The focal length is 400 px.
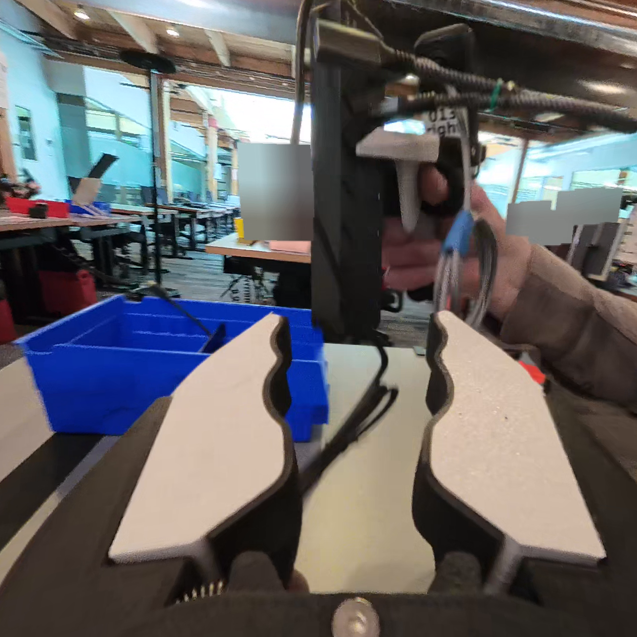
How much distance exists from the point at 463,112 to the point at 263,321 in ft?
0.78

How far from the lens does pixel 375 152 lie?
229 millimetres

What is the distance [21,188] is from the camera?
3.27m

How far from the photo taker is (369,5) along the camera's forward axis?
12.457ft

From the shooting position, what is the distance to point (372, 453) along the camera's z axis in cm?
42.5

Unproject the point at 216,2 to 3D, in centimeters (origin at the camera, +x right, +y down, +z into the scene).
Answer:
(-85.5, -276.1, 389.1)

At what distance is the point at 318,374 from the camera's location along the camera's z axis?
0.40 m

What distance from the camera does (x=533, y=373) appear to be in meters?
0.57

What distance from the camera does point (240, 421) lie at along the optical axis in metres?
0.08

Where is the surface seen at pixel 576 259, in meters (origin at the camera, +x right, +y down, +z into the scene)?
(1.366, -0.302, 1.979)

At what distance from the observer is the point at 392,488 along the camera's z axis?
36.8 centimetres

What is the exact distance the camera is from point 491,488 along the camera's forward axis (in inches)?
2.55

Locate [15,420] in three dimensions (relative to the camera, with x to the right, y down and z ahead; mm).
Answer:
(-317, 112, 453)

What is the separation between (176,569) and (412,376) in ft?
2.04
